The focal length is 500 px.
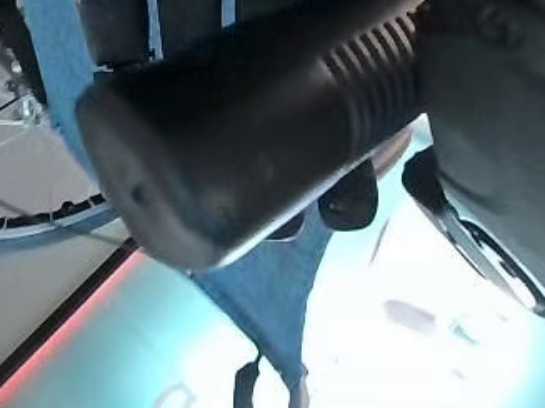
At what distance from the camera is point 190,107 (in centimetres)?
6.7

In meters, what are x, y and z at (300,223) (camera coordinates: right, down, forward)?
(0.008, 0.006, 0.156)

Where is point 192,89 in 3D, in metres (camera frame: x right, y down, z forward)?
(-0.011, -0.016, 0.068)

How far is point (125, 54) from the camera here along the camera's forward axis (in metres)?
0.116

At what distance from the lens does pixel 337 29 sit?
72 mm

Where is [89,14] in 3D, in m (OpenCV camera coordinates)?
(-0.042, -0.043, 0.109)

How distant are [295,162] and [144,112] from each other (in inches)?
0.87

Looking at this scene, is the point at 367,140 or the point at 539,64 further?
the point at 367,140

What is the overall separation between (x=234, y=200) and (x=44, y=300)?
1521 mm

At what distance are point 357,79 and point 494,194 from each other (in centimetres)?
2.6

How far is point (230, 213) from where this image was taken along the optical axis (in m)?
0.068

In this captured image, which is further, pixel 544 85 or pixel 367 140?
pixel 367 140

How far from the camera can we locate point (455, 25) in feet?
0.202

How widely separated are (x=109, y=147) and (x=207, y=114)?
0.015 meters

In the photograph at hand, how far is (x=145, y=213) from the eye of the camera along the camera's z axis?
0.071 m

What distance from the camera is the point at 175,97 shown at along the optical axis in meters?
0.067

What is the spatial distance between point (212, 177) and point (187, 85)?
14 millimetres

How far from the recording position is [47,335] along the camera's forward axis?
1.479 meters

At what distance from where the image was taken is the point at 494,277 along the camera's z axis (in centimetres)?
9.5
